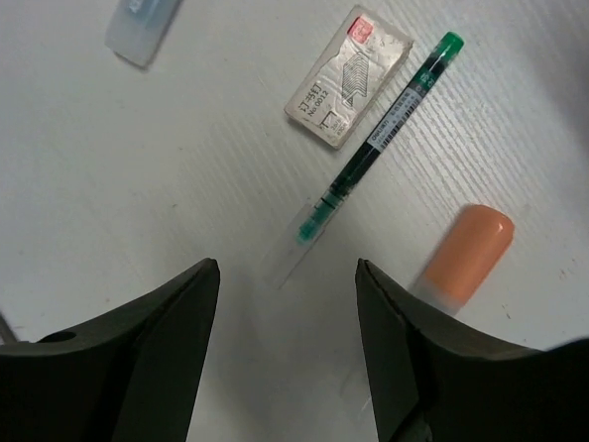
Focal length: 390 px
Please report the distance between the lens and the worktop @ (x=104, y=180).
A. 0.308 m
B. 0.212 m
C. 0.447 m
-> B
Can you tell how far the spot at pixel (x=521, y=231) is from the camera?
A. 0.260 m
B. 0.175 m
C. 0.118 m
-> B
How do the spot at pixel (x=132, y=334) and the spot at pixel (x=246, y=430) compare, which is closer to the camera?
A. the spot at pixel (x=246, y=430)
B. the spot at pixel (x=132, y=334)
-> B
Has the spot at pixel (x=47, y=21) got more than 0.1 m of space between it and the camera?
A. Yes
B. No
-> A
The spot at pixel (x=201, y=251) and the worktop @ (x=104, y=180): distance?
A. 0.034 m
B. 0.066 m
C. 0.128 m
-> B
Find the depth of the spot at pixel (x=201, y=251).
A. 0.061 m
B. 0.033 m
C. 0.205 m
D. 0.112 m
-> C
